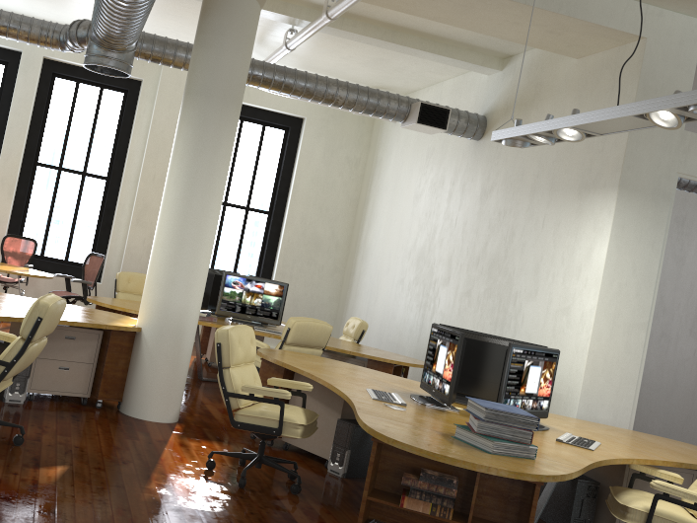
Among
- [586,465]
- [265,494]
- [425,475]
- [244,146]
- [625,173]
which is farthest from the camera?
[244,146]

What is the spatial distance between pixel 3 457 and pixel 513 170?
6.62m

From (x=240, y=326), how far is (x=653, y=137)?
4.36 metres

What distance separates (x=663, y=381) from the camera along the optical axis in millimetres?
14302

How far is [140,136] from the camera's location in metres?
13.5

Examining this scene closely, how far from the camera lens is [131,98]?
13.6 metres

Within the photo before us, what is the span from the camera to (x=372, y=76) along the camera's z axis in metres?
12.8

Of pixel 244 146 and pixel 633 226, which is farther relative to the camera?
pixel 244 146

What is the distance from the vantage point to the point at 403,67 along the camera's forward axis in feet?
39.2

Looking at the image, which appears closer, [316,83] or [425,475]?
[425,475]

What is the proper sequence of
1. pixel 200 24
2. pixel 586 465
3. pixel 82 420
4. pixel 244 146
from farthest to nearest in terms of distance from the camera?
1. pixel 244 146
2. pixel 200 24
3. pixel 82 420
4. pixel 586 465

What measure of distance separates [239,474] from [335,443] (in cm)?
98

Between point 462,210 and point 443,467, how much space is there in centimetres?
637

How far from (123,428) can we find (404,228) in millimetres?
6692

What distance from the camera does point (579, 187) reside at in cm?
877

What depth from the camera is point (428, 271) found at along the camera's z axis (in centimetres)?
1162

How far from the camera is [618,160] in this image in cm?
826

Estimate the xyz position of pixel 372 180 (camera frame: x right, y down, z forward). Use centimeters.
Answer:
(36, -132, 1430)

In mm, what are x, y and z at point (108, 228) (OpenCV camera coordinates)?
(-3819, -522, 13597)

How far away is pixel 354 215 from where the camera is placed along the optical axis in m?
14.7

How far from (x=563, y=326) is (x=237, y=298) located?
3.62 meters

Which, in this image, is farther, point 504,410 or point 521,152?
point 521,152

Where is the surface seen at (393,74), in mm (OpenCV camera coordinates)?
(623, -2638, 12442)
